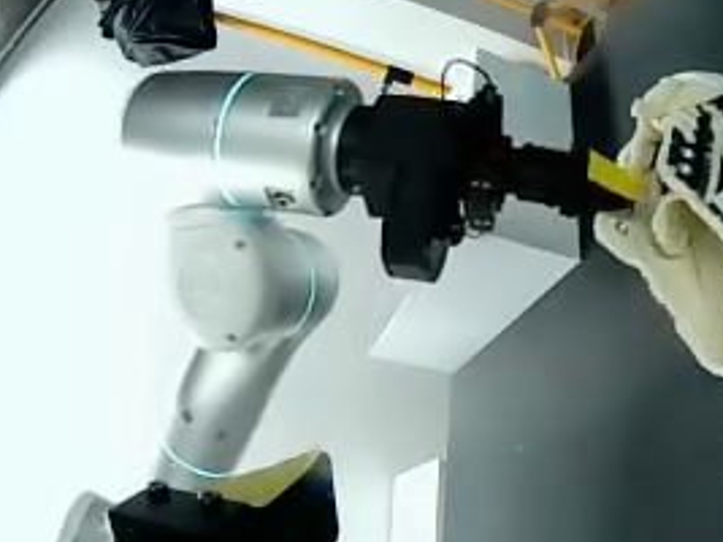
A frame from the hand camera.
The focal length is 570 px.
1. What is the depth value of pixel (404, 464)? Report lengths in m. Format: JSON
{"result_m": 1.67}
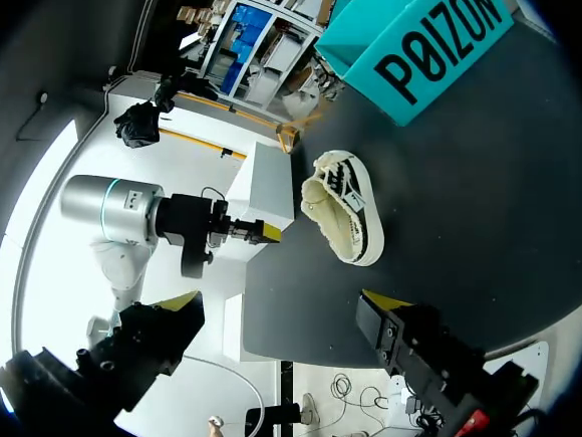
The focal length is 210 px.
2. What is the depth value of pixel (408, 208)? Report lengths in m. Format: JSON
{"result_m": 0.29}
